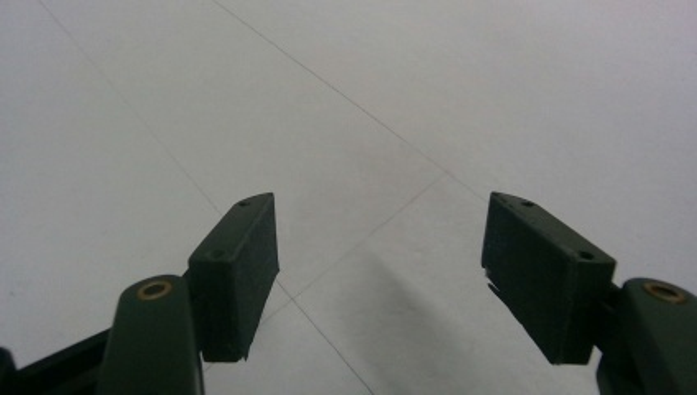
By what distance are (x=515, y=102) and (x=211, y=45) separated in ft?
0.62

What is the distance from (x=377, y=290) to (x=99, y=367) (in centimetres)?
9.5

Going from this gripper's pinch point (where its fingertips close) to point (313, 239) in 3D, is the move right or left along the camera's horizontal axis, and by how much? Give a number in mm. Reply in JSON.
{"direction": "left", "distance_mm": 23}

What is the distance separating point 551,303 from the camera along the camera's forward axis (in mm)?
72

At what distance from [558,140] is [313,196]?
0.437 feet

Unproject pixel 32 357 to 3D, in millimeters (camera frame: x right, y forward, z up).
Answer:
(-108, 121, -55)

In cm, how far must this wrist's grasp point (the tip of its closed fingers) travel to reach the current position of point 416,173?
6.7

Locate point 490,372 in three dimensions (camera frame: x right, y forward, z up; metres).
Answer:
(0.049, 0.123, -0.061)

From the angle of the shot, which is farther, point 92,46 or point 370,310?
point 92,46

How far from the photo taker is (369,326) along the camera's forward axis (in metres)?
0.13

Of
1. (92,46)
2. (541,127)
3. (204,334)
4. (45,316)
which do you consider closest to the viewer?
(204,334)

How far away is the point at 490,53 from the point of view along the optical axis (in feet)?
0.76

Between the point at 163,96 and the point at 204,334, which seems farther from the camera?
the point at 163,96

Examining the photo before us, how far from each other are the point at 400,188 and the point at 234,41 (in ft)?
0.49

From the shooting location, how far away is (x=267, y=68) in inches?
8.40

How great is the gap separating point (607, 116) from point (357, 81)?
144 mm

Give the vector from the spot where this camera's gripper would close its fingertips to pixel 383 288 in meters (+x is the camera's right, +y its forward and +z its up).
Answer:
(0.005, 0.027, -0.029)

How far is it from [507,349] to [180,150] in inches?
6.56

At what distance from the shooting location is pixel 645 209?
0.16 m

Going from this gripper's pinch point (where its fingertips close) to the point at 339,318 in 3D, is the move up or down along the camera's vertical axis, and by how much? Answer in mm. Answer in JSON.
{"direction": "down", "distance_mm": 38}

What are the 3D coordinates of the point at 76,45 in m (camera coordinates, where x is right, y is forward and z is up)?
(-0.168, 0.220, 0.094)

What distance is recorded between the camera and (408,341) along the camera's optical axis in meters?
0.13

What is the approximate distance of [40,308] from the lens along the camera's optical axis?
0.13m

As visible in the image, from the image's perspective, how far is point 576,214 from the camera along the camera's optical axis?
0.16m

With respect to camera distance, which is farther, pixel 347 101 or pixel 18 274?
pixel 347 101

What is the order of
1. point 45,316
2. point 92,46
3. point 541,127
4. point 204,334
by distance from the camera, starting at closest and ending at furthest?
point 204,334
point 45,316
point 541,127
point 92,46

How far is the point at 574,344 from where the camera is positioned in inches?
2.72
